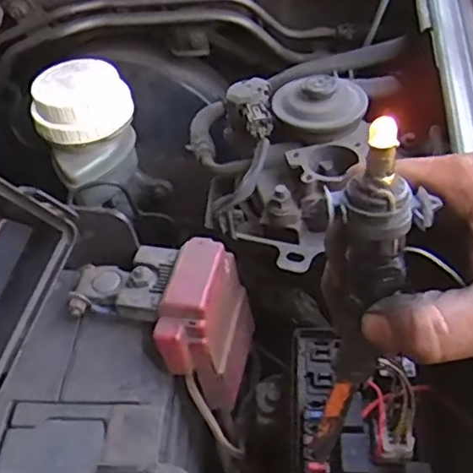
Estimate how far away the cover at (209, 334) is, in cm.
39.1
